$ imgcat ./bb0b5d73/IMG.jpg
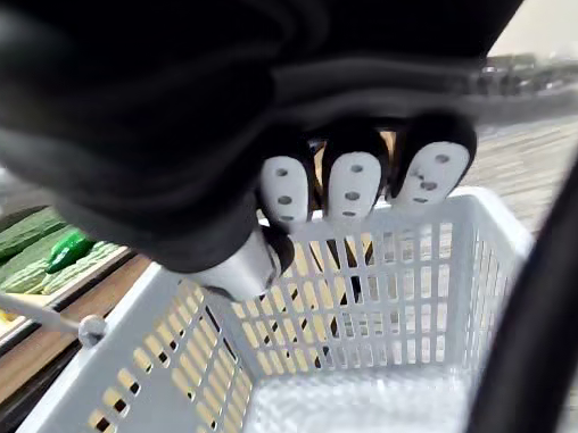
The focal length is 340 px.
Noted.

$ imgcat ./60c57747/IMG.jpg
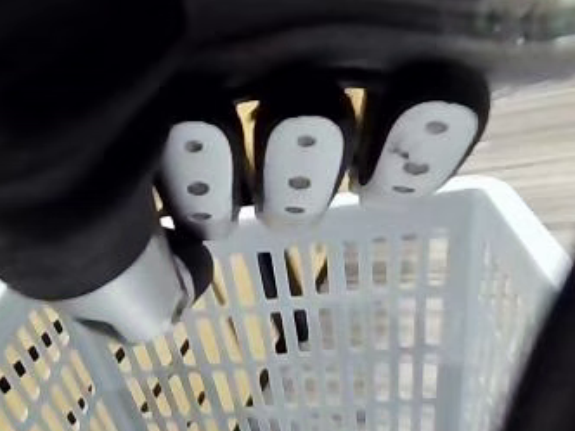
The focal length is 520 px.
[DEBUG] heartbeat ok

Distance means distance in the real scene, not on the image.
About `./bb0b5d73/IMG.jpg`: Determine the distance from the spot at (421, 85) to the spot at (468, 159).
0.8 in.

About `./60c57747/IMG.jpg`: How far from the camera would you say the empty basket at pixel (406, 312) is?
12.4 in.

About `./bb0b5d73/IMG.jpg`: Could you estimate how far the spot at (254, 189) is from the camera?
3.3 in.

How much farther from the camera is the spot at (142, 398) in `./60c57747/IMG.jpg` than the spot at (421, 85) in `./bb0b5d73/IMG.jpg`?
10.7 in.

